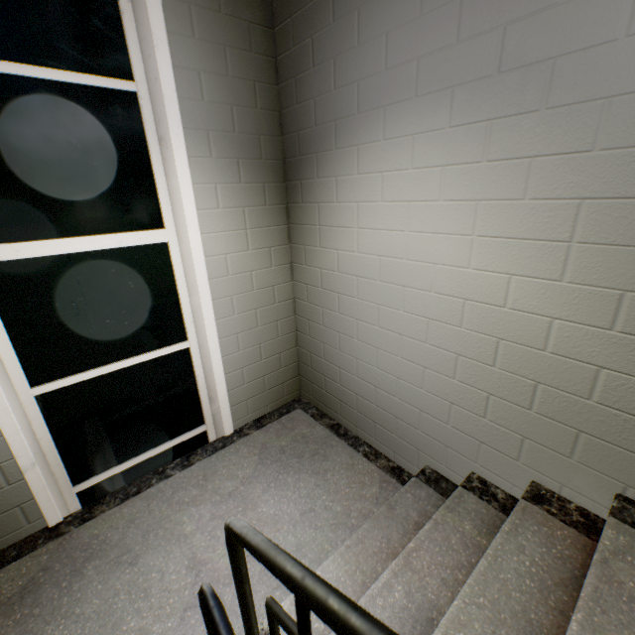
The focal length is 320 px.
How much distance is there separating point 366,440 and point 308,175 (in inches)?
86.2

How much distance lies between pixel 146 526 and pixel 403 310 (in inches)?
86.4

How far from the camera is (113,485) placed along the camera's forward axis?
252cm

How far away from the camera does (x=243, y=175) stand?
2379 millimetres

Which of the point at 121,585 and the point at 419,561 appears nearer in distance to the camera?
the point at 419,561

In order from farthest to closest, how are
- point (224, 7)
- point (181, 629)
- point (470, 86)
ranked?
point (224, 7) > point (181, 629) > point (470, 86)

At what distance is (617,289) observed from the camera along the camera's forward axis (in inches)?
48.4

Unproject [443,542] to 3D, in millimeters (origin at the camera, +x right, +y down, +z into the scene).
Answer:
(623, 1115, 1575)

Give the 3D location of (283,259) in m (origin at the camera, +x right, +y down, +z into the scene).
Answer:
(-0.30, -0.51, 2.80)

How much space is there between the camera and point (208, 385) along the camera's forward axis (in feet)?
9.05

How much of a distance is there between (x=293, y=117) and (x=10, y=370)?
2.50 meters

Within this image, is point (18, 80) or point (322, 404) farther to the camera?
point (322, 404)

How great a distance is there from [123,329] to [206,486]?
1300 millimetres

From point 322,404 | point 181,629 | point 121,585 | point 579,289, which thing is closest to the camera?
point 579,289

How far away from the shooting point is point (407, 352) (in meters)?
2.11

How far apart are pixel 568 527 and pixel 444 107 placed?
204 centimetres

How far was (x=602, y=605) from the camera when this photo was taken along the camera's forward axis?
3.38 feet

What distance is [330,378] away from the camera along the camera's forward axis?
286cm

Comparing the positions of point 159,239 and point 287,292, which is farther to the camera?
point 287,292

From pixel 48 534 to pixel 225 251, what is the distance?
2212 mm

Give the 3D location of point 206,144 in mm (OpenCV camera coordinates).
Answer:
(-753, -1179, 2162)

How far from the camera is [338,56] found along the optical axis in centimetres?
191

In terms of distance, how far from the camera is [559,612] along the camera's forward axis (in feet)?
3.80
